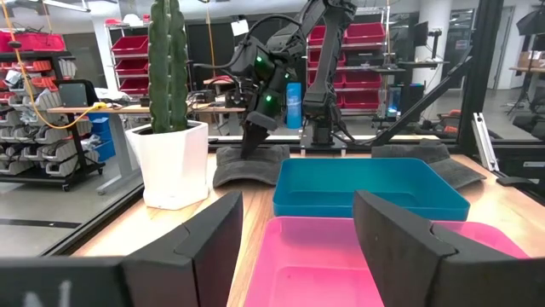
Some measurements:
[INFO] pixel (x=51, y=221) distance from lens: 2.21 m
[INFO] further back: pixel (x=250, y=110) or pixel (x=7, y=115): pixel (x=7, y=115)
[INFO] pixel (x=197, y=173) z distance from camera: 0.52 m
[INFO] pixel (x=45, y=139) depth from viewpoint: 2.60 m
